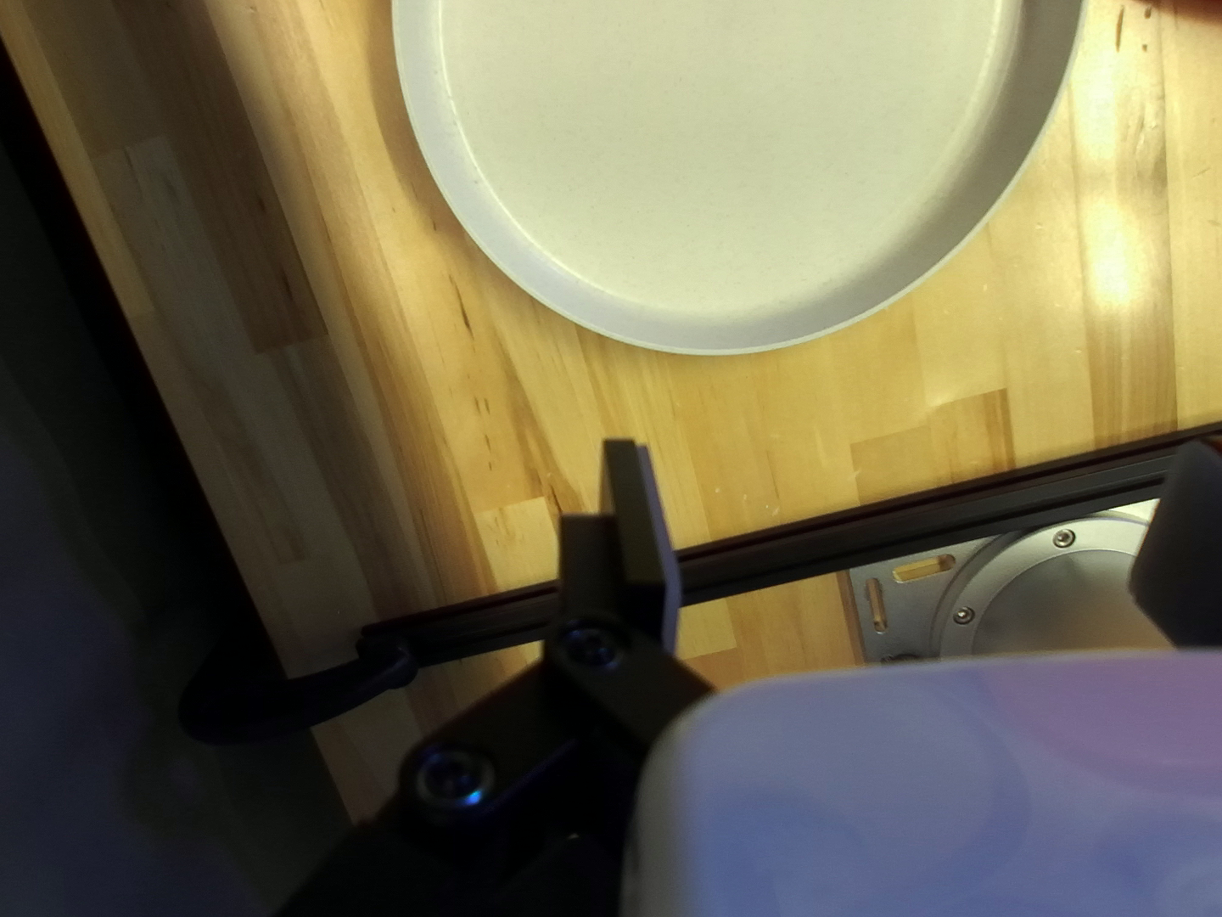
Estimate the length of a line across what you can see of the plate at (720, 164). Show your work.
Physical size ≈ 22.4 cm
Edge pixels: (434, 177), (1015, 177)
Apparent size = 1015 - 434 = 581 px
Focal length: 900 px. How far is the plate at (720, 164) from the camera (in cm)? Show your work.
Depth = focal length × physical size / apparent size = 900 × 22.4 / 581 = 34.7 cm
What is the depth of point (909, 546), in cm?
41.6
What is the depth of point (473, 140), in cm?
35.9
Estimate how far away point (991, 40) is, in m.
0.34
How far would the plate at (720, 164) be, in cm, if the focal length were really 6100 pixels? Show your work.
Depth = focal length × physical size / apparent size = 6100 × 22.4 / 581 = 235.2 cm
